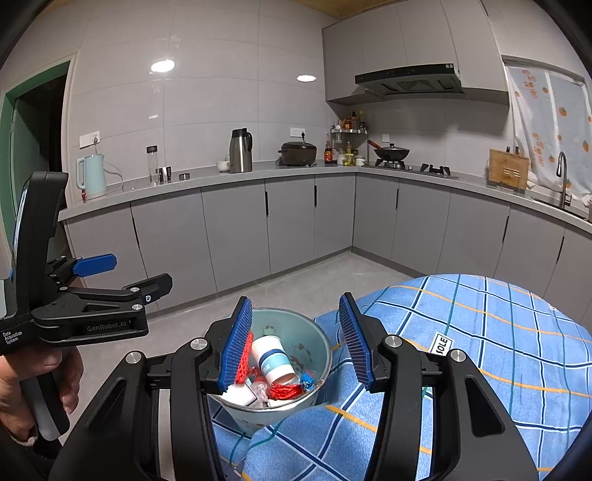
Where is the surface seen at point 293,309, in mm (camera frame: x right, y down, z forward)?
(7, 405, 1349)

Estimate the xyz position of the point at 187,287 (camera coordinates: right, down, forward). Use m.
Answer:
(-0.626, 0.264, 1.236)

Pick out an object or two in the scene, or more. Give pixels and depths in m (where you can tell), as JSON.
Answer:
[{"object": "pale green bin", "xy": [289, 322], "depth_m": 0.421}, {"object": "red foam net", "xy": [244, 357]}, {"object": "blue checked cloth", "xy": [481, 352]}]

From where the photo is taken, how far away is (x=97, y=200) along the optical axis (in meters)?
0.79

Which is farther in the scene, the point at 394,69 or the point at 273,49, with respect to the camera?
the point at 273,49

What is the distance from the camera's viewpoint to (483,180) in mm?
1310

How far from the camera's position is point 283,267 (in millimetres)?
1636

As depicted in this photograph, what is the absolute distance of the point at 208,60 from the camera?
1295mm

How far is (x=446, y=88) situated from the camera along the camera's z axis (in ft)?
4.05

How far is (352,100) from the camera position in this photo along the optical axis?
1.97 metres

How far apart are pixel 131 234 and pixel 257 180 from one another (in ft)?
2.56

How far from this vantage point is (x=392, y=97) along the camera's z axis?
5.831ft

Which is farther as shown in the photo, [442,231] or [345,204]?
[345,204]

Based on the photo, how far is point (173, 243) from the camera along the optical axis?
1113 mm

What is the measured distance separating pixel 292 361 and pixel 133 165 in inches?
64.39

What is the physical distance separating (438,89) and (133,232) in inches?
94.69

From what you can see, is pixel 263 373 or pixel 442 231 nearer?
pixel 263 373

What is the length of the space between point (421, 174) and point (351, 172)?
59.2 cm
